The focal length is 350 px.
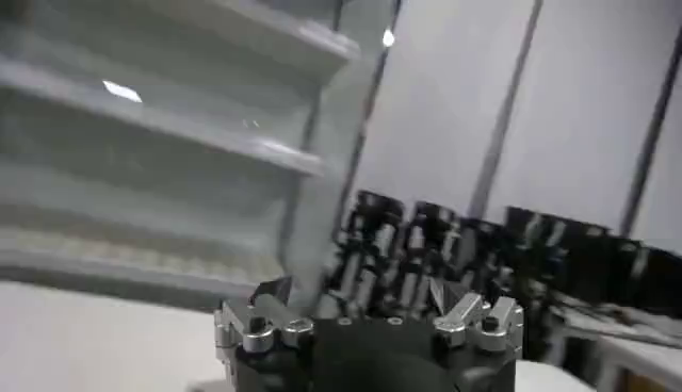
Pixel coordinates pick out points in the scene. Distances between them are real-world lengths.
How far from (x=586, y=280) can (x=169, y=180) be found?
1.749 metres

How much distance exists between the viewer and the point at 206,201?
4.020ft

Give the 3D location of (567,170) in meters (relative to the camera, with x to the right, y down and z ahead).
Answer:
(1.412, -0.186, 2.186)

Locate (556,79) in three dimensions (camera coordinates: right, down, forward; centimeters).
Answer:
(128.6, -72.6, 208.8)

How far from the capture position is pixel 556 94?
209.8 cm

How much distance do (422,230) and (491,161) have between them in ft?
2.936

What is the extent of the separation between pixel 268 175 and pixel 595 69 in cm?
219.1

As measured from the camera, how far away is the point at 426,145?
1.823m

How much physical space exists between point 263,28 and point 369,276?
2.646 ft

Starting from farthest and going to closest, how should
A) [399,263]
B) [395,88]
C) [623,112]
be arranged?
[623,112], [395,88], [399,263]

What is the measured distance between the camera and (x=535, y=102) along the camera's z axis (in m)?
2.046

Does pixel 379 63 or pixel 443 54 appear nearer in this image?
pixel 379 63

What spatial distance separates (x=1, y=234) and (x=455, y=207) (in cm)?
180.0

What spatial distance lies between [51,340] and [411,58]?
1.737 m

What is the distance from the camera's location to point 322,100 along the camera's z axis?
1.275m

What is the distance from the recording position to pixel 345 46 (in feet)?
3.407

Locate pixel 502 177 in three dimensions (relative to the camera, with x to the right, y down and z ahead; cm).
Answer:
(92.1, -13.4, 201.2)

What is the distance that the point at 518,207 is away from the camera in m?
2.077

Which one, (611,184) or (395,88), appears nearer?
(395,88)

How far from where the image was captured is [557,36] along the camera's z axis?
2.060 meters

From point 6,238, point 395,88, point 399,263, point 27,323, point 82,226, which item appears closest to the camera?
point 27,323

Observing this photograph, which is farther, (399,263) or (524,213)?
(524,213)

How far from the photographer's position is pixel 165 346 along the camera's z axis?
1.433 ft
